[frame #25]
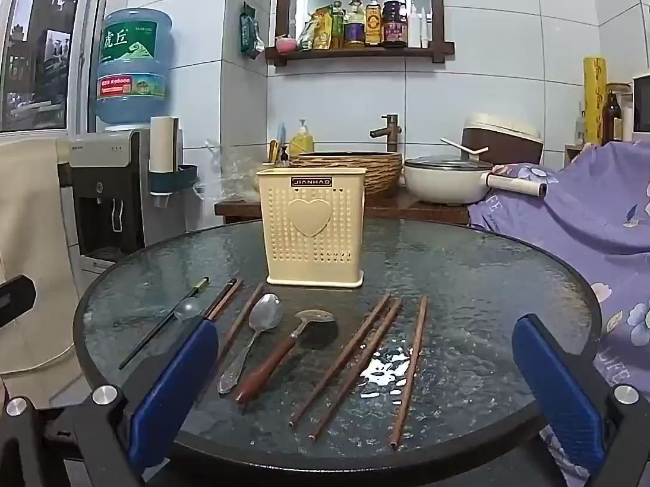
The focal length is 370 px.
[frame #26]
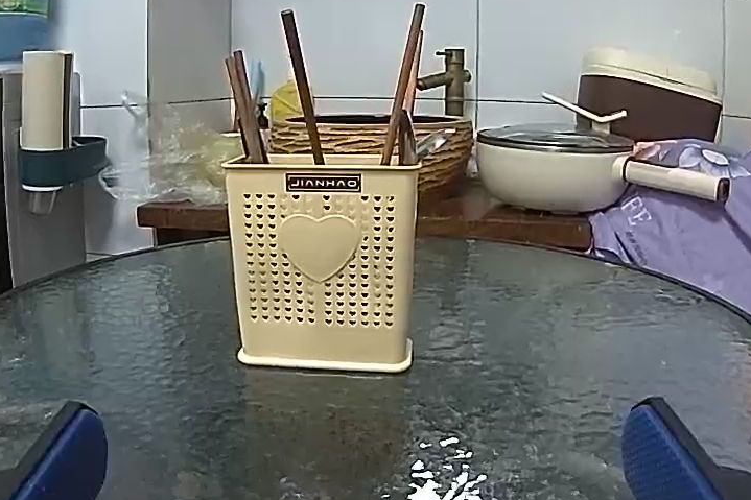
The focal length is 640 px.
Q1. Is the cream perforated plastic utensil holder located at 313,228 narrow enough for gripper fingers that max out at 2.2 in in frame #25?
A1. Nope

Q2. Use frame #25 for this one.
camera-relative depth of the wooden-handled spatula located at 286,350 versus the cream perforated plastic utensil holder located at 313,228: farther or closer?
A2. closer

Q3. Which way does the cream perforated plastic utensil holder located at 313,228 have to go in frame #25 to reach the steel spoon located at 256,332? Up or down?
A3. down

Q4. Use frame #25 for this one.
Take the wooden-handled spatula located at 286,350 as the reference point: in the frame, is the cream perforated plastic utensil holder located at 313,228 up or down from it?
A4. up

